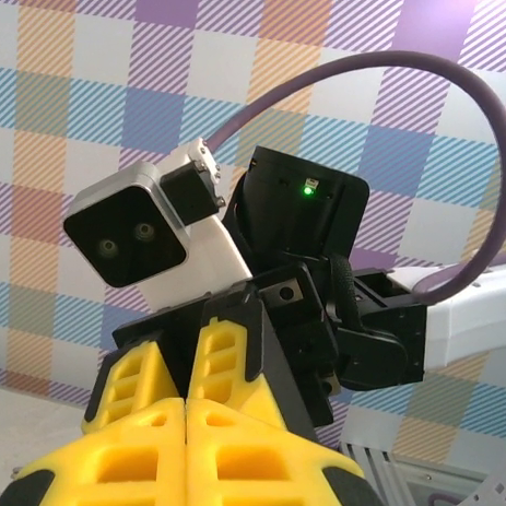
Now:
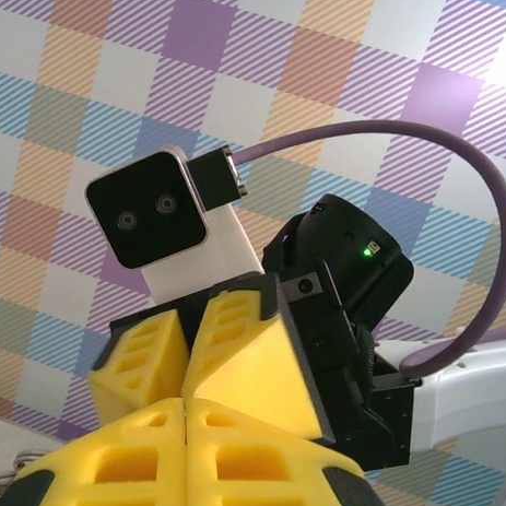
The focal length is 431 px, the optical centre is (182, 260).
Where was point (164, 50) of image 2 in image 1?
[137, 15]
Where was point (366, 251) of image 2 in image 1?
moved
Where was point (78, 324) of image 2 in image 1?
[96, 300]
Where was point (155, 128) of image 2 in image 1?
[141, 97]
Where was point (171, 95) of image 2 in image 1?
[151, 61]
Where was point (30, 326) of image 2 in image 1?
[52, 308]
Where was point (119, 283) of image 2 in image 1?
hidden
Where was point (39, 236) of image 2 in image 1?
[46, 221]
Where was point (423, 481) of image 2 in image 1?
[451, 410]
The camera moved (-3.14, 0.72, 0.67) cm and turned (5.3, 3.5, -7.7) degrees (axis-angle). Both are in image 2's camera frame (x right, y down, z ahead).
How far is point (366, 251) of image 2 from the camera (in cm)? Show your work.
Match in image 1: it moved, so can't triangulate
Depth by eye ≈ 23.1 cm
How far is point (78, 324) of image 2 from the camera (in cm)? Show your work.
Match in image 1: (96, 300)
Lens distortion: small
With the camera's turn undone = (96, 300) rotated by (-5.3, -3.5, 7.7) degrees = (60, 327)
Parallax in x = 60 - 78 = -18 px
Pixels from centre = 60 - 182 = -122 px
Depth = (focal length × move right - pixels from centre × move ahead) / parallax = (431 × (-3.14) - (-122) × 0.67) / (-18) = (-1353.34 - (-81.74)) / (-18) = -1271.6 / (-18) = 70.6 cm
